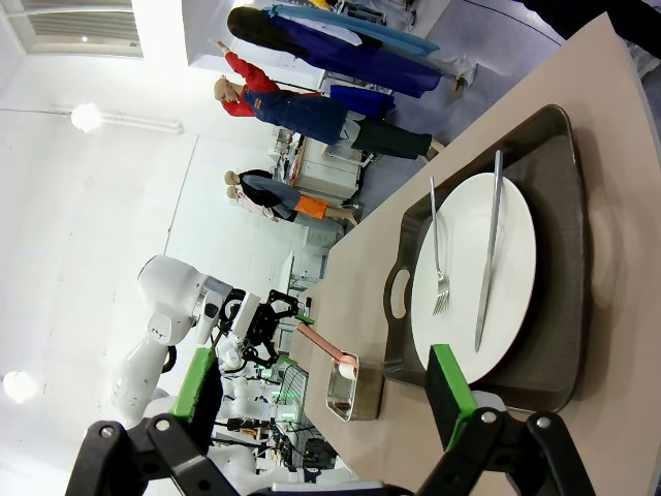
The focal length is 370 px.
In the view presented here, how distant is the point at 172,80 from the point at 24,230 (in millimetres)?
2920

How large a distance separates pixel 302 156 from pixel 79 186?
10.042ft

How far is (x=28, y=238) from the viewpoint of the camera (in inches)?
151.93

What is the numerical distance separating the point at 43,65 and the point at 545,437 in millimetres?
4857

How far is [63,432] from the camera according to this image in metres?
3.757

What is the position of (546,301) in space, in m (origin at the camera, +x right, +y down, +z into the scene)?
(0.204, 0.045, 0.314)

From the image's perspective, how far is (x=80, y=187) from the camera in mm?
4153

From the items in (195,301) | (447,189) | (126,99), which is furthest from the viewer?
(126,99)

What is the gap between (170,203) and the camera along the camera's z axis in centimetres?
452.4

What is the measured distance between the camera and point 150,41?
257.0 centimetres

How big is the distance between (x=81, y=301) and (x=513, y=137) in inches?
201.52

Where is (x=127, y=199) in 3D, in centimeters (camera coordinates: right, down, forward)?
(-267.1, -70.6, 435.9)

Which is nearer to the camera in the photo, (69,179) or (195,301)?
(195,301)

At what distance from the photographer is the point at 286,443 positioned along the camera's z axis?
2.104 metres

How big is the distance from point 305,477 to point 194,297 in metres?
0.681

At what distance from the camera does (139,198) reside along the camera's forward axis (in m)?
4.407

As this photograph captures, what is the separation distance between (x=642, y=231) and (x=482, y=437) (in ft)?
0.822

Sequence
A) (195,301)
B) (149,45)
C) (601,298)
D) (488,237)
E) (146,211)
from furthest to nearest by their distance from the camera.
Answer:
(146,211) → (149,45) → (195,301) → (488,237) → (601,298)

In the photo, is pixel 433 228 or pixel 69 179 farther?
pixel 69 179

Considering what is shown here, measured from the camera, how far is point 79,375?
3960 millimetres

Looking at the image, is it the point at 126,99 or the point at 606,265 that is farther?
the point at 126,99

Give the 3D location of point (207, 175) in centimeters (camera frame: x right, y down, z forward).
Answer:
(-165.0, -104.0, 468.5)

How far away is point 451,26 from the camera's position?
225.4cm
